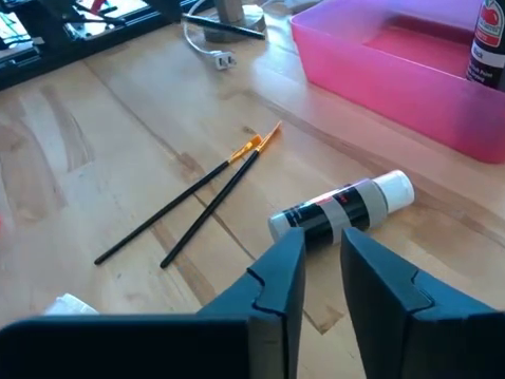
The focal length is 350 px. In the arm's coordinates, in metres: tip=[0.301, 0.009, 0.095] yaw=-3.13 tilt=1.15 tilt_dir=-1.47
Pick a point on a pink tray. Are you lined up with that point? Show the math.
Pink tray: at (394, 58)
Going straight down, the gripper lands at: (353, 359)
Gap right in the picture ≈ 0.059 m
Gap up in the picture ≈ 0.202 m
Picture right, in the arm's axes = (cos(yaw), sin(yaw)) = (cos(-3.13), sin(-3.13)) = (-1.000, -0.012)
Picture up, in the arm's axes = (-sin(yaw), cos(yaw)) = (0.012, -1.000)
Move = gap right × picture right + gap up × picture up = 0.059 × (-1.000, -0.012) + 0.202 × (0.012, -1.000) = (-0.057, -0.203) m
Goal = tip + move = (0.301, 0.009) + (-0.057, -0.203) = (0.244, -0.194) m
Length of the move = √((-0.057)² + (-0.203)²) = 0.211 m
Lined up (within 0.02 m)? 0.211 ≥ 0.02, so no
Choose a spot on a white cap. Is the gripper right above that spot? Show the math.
White cap: at (394, 183)
Going straight down, the gripper lands at: (353, 359)
Gap right in the picture ≈ 0.040 m
Gap up in the picture ≈ 0.102 m
Picture right, in the arm's axes = (cos(yaw), sin(yaw)) = (cos(-3.13), sin(-3.13)) = (-1.000, -0.012)
Picture up, in the arm's axes = (-sin(yaw), cos(yaw)) = (0.012, -1.000)
Move = gap right × picture right + gap up × picture up = 0.040 × (-1.000, -0.012) + 0.102 × (0.012, -1.000) = (-0.039, -0.102) m
Goal = tip + move = (0.301, 0.009) + (-0.039, -0.102) = (0.262, -0.093) m
Length of the move = √((-0.039)² + (-0.102)²) = 0.109 m
Lined up (within 0.02 m)? 0.109 ≥ 0.02, so no
